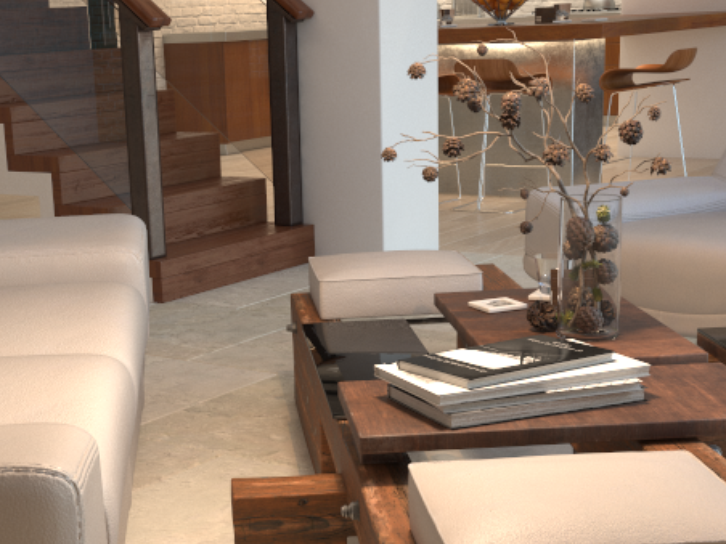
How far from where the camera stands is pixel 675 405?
7.70 feet

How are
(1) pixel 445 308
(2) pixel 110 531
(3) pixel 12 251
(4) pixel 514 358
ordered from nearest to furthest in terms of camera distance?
(2) pixel 110 531, (4) pixel 514 358, (1) pixel 445 308, (3) pixel 12 251

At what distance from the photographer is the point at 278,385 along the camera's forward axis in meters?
4.03

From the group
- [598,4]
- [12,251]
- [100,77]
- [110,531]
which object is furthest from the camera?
[598,4]

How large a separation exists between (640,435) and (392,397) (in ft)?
1.38

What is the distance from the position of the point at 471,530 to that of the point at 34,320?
149 centimetres

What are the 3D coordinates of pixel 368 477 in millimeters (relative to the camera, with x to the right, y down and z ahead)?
(9, 333, 2259)

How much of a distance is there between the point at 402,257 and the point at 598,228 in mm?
931

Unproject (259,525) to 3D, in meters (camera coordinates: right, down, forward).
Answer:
(-0.18, 0.45, 2.45)

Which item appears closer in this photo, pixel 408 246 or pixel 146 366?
pixel 146 366

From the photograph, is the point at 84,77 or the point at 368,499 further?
the point at 84,77

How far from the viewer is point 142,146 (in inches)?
205

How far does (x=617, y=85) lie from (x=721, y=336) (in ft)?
15.5

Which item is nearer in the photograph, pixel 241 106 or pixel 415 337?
pixel 415 337

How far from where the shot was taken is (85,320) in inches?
116

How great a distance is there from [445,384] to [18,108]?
3.72 meters

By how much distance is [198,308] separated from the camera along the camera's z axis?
5146 millimetres

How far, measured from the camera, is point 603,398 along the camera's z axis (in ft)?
7.70

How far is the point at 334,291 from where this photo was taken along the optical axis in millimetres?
3456

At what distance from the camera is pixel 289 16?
584cm

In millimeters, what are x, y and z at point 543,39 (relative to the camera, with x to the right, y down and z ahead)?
(879, -1137, 7202)

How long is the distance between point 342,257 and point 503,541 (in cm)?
203

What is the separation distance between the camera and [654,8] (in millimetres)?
9488
